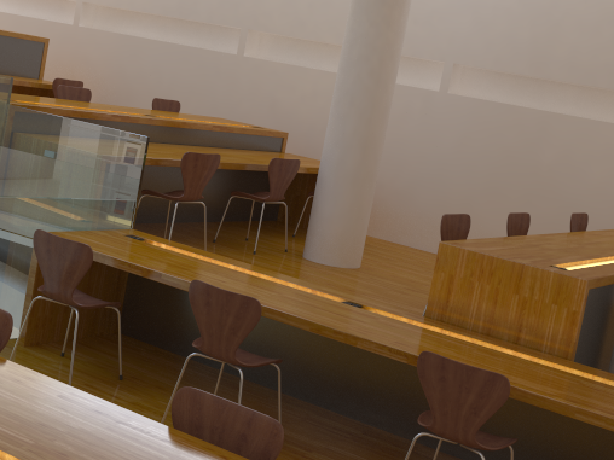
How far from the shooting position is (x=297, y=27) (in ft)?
32.7

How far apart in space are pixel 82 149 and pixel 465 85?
13.3ft

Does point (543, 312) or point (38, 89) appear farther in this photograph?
point (38, 89)

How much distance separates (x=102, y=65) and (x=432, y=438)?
716cm

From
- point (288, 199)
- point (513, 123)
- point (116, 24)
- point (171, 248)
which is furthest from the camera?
point (116, 24)

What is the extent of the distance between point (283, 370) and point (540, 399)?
1822mm

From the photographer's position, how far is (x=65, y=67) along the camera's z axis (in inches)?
454

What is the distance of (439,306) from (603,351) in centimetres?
90

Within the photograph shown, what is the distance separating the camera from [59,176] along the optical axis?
6.50m

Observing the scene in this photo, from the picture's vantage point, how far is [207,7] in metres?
10.5

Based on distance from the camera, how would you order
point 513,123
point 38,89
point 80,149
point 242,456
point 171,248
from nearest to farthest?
point 242,456, point 171,248, point 80,149, point 513,123, point 38,89

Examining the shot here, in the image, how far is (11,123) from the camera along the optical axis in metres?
6.66

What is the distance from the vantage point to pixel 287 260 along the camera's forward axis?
755 cm

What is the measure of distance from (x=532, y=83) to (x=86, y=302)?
501 cm

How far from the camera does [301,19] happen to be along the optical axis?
32.6 ft

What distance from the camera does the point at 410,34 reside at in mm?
9346

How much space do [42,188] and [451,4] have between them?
4.20 m

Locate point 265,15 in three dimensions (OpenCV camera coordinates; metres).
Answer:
(-0.40, -2.05, 10.15)

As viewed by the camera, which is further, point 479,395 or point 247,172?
point 247,172

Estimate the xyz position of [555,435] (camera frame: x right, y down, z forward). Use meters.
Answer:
(1.13, 0.93, 4.90)

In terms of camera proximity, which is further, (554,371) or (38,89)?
(38,89)

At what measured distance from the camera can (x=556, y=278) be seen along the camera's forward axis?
494 centimetres

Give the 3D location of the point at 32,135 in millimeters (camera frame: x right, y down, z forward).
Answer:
(-1681, -579, 6588)
